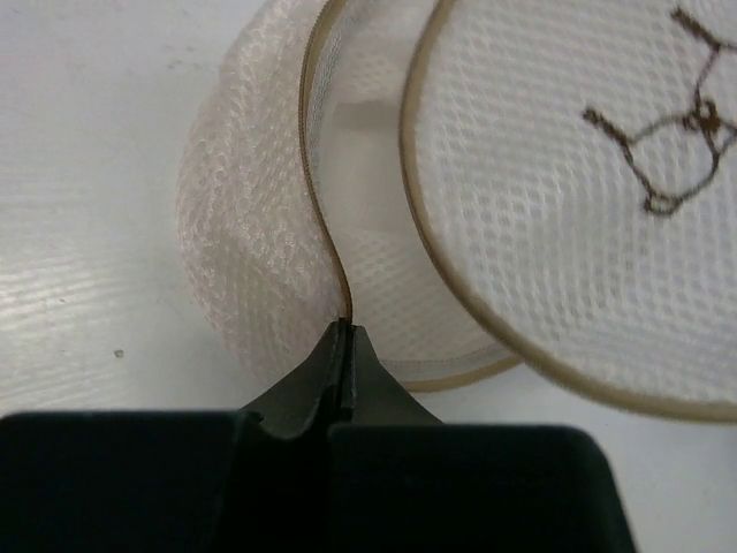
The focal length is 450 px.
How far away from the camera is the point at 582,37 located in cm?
13.0

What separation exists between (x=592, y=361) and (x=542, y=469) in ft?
0.380

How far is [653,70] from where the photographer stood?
0.124 meters

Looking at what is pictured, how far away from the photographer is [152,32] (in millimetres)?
170

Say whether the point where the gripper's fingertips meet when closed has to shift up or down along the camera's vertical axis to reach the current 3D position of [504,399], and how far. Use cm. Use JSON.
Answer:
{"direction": "down", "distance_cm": 4.1}

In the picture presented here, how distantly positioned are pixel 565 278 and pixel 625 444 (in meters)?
0.176

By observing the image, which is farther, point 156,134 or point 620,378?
point 156,134

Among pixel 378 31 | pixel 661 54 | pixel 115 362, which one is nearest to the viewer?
pixel 661 54

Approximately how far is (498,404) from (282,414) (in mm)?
168

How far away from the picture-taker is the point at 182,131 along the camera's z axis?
0.171 metres

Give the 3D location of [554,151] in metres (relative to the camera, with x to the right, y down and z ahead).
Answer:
(0.056, -0.038, 0.133)

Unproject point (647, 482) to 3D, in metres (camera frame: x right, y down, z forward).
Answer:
(0.163, 0.117, 0.258)

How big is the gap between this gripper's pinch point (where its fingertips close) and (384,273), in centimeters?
4.3

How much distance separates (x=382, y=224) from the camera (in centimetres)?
19.1

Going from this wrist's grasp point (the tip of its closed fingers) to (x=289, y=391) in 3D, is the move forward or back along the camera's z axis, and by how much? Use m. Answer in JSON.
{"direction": "back", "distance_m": 0.060}

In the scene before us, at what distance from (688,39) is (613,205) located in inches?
1.87

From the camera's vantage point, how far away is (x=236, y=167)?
0.171 meters

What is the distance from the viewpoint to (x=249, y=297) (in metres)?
0.169

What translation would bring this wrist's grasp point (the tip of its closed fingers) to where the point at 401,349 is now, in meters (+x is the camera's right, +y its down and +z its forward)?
(0.020, 0.011, 0.036)

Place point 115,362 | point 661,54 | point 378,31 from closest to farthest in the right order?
point 661,54, point 115,362, point 378,31

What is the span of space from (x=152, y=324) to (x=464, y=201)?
4.59 inches

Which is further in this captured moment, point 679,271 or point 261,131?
point 261,131

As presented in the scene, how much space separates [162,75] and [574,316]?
0.556 ft

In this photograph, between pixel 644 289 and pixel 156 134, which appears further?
pixel 156 134

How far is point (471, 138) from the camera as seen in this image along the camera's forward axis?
14.0cm

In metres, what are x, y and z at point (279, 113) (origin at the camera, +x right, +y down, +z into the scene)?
(-0.034, -0.065, 0.176)

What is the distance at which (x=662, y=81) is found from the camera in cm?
12.4
